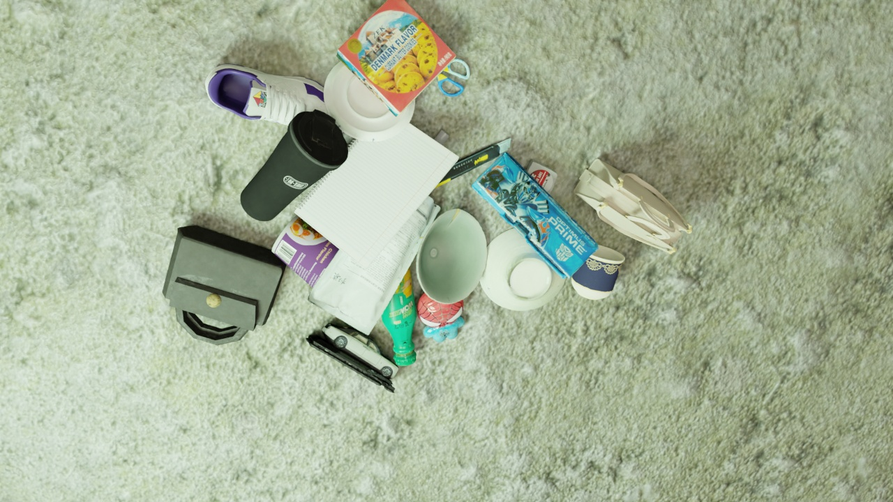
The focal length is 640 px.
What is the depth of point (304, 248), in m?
1.099
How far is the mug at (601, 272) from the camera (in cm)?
123.2
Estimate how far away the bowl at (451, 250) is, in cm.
119.5
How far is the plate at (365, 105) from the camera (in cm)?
109.2
